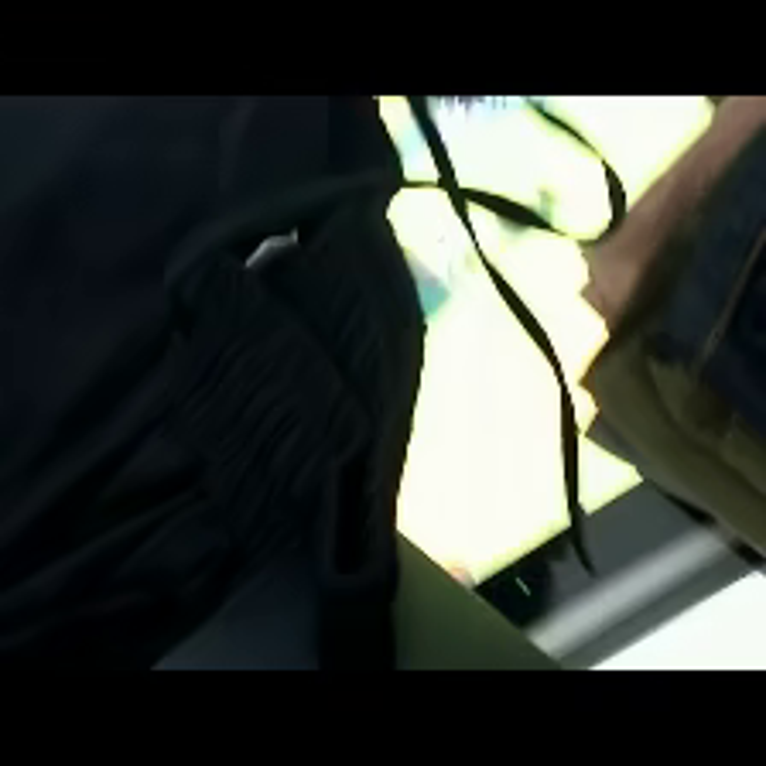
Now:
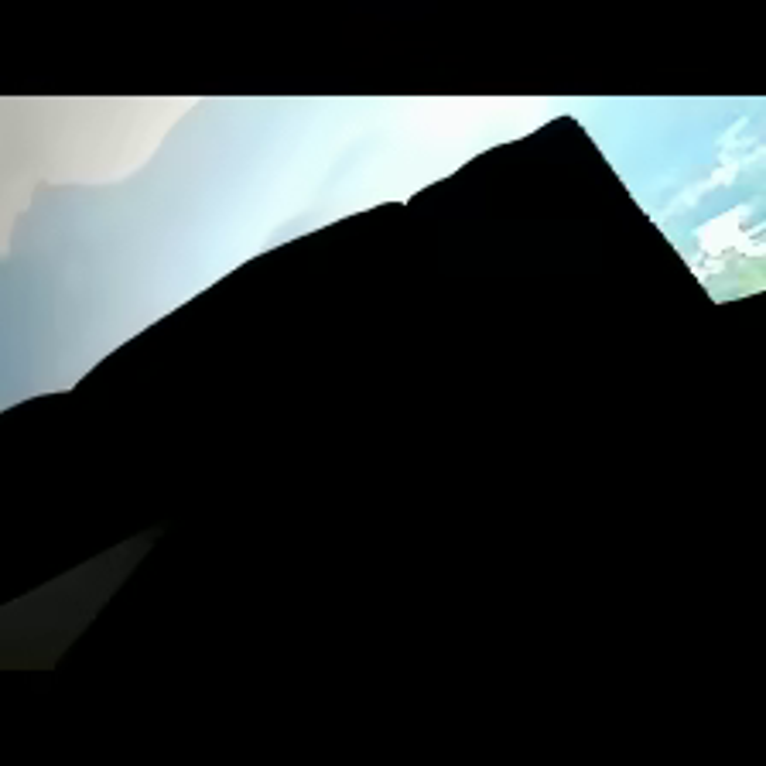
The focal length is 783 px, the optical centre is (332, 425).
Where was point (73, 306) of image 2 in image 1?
out of view
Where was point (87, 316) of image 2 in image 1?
out of view
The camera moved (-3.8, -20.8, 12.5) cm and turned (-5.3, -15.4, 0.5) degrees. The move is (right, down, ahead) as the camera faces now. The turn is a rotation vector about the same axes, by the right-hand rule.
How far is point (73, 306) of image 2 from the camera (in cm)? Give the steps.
Match in image 1: out of view, so can't triangulate
Estimated depth ≈ 36.1 cm
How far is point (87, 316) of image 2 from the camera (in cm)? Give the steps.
Match in image 1: out of view, so can't triangulate
Estimated depth ≈ 36.0 cm
